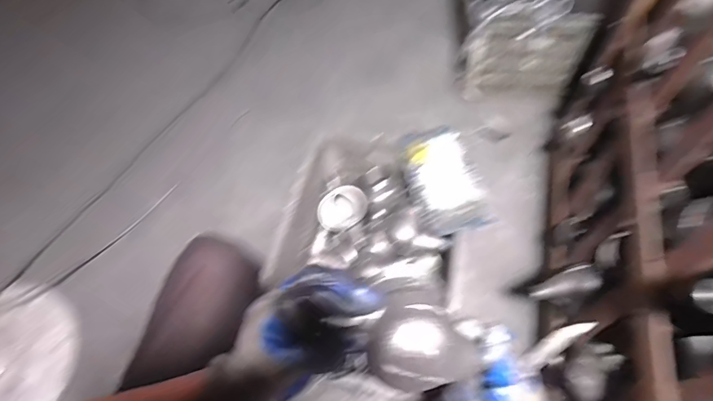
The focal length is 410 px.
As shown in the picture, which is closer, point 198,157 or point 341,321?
point 341,321

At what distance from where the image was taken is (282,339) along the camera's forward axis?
303mm

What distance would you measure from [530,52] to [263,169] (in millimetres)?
782

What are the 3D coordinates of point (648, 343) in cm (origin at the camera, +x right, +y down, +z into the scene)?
(30.7, 15.0, 43.0)

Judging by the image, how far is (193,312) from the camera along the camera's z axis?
45.6 centimetres

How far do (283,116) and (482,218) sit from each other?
2.331ft

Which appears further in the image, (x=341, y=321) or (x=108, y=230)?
(x=108, y=230)

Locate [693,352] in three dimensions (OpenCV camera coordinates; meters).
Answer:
(0.318, 0.144, 0.387)

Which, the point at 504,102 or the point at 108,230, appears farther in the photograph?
the point at 504,102

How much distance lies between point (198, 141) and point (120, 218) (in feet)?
1.030

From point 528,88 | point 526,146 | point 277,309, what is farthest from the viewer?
point 528,88

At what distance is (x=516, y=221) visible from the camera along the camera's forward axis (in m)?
1.046

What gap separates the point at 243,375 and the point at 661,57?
65.4 centimetres

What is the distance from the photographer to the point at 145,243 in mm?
1030

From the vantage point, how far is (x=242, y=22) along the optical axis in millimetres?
1771

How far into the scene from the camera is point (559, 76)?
1.187m

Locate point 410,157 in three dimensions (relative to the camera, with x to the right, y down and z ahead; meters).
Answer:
(0.106, -0.085, 0.808)

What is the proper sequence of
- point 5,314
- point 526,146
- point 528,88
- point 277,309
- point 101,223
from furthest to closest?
point 528,88 → point 526,146 → point 101,223 → point 5,314 → point 277,309

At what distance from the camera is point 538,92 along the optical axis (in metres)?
1.222

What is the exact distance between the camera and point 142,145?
1.204 meters

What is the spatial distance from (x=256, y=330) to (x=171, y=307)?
0.700 ft

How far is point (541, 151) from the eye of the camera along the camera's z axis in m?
1.123

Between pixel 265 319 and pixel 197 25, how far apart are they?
68.76 inches
